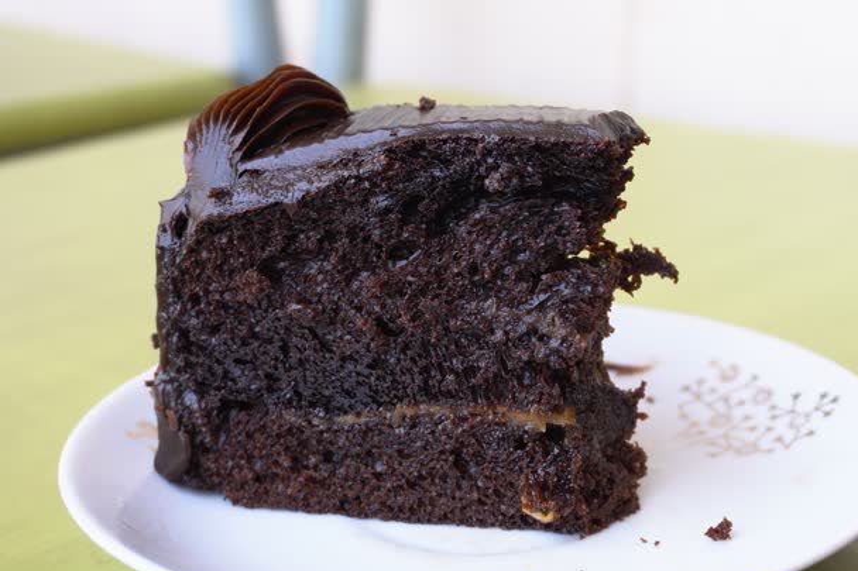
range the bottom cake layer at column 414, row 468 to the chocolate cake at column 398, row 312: 1.4 inches
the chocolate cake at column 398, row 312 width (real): 4.1 inches
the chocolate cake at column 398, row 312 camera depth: 16.4 inches
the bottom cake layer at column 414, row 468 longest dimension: 4.0 inches
